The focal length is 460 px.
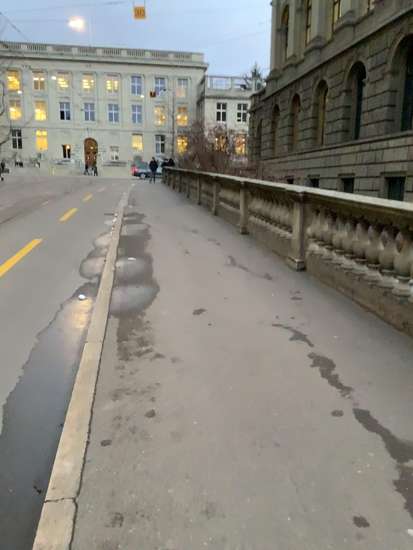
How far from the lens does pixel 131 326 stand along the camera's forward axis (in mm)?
4156

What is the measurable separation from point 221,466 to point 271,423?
0.48 meters

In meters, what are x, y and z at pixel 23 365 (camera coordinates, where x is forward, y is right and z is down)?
(3.57, -1.43, 0.76)

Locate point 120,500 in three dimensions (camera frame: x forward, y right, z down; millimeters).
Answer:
(2041, -382, 1040)

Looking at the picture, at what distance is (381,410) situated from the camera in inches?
107

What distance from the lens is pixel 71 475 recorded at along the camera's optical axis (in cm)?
222

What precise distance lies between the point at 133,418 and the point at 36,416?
25.9 inches

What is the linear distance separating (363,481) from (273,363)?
1307 millimetres

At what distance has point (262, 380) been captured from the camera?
10.3ft

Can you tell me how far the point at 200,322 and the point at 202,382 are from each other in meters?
1.15

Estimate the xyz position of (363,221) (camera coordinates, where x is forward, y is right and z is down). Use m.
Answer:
(4.64, 1.61, -0.49)

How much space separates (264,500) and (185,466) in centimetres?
44

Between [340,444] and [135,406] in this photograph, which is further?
[135,406]

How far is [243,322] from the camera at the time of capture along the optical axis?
4.22m

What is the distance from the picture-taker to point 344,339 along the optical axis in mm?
3770

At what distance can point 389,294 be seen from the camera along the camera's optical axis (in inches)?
163

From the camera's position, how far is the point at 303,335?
3.89 meters

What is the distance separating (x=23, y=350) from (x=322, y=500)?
2.76 meters

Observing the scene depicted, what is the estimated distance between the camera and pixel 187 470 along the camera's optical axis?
224 cm
